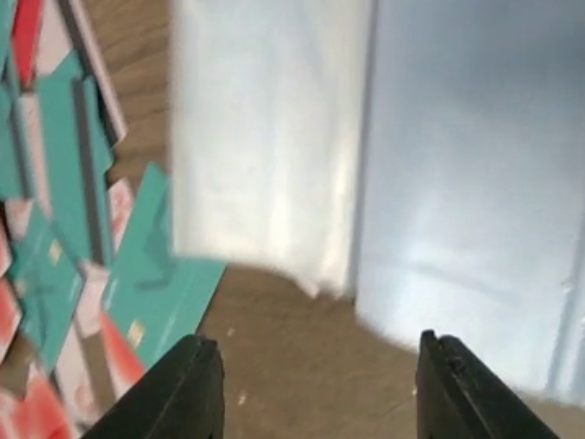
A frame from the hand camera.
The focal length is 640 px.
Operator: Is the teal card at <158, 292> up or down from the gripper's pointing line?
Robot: down
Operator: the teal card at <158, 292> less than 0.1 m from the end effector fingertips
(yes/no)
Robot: no
